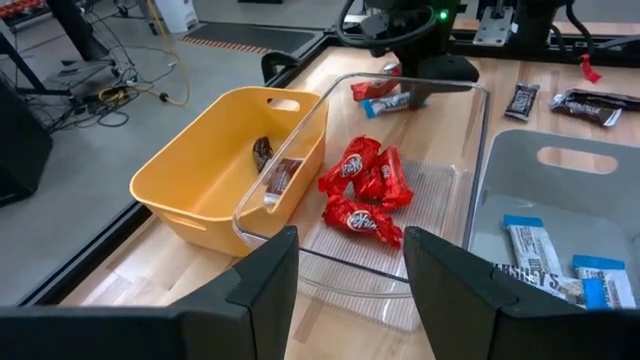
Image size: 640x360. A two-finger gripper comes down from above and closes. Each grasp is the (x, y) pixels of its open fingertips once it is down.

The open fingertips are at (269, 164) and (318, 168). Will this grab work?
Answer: Yes

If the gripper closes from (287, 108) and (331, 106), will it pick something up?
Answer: No

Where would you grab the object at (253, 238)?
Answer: [[250, 178], [324, 184]]

